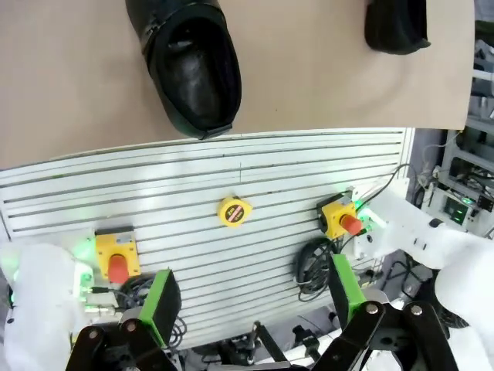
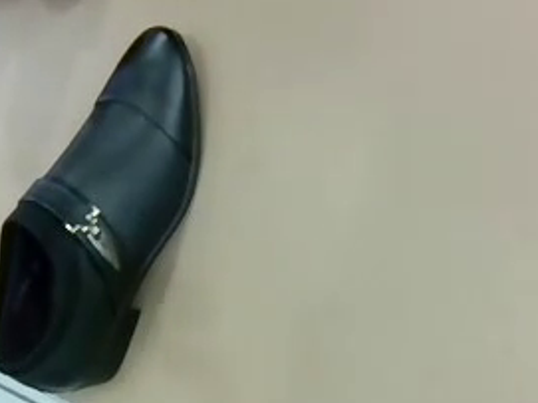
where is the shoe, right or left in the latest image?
left
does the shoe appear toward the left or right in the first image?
right
